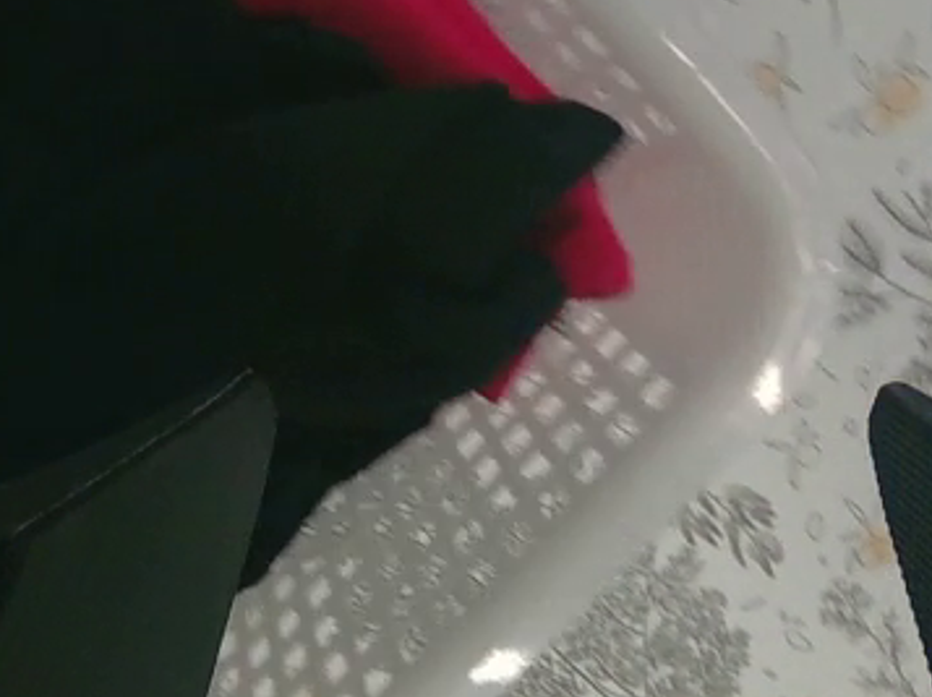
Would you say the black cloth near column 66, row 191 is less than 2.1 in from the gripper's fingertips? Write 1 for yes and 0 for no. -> 0
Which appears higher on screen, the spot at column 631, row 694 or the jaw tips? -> the jaw tips
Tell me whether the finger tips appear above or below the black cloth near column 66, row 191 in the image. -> below
